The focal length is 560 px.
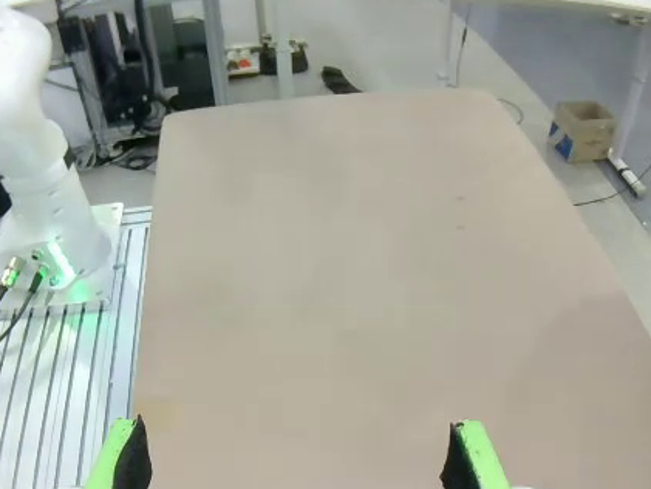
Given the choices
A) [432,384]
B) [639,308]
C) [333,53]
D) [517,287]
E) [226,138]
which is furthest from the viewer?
[333,53]

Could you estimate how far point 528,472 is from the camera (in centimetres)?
48.1

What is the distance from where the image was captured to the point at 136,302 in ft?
2.69

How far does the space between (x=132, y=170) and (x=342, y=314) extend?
1922 mm

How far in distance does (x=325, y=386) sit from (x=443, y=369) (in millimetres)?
124

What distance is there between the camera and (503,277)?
0.67 meters

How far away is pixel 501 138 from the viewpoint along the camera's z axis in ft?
2.92

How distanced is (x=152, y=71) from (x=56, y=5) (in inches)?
21.52

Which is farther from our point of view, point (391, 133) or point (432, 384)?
point (391, 133)

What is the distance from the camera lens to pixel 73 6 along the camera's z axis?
1.99 meters

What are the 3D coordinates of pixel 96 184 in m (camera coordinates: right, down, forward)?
(-0.962, -0.260, 2.239)

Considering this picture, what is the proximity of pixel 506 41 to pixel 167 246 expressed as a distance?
3192mm

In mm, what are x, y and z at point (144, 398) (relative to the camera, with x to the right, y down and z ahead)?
(-184, 158, 541)

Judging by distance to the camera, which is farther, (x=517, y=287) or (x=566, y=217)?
(x=566, y=217)

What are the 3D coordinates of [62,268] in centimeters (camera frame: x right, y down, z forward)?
(-40.7, 3.5, 80.9)

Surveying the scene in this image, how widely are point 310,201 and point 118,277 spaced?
1.117ft

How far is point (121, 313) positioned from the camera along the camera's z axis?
0.80 metres

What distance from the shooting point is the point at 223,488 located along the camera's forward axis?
474 millimetres

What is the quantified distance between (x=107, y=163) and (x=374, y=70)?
144.3 cm

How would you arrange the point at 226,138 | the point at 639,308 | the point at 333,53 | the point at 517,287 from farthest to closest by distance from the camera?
the point at 333,53 → the point at 639,308 → the point at 226,138 → the point at 517,287

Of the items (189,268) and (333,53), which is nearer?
(189,268)

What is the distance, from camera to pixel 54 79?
2237 millimetres

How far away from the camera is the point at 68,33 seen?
209.6cm
